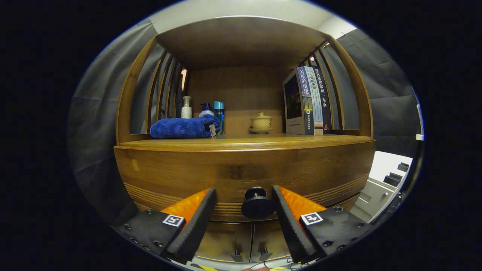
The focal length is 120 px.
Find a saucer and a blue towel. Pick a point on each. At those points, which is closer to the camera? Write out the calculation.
Saucer: pixel (260, 131), depth ~ 48.8 cm
Blue towel: pixel (170, 128), depth ~ 28.4 cm
Comparison: 28.4 < 48.8
Closer to the camera: blue towel
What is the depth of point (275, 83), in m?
0.57
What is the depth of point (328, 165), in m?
0.16
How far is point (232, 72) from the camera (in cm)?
56.1
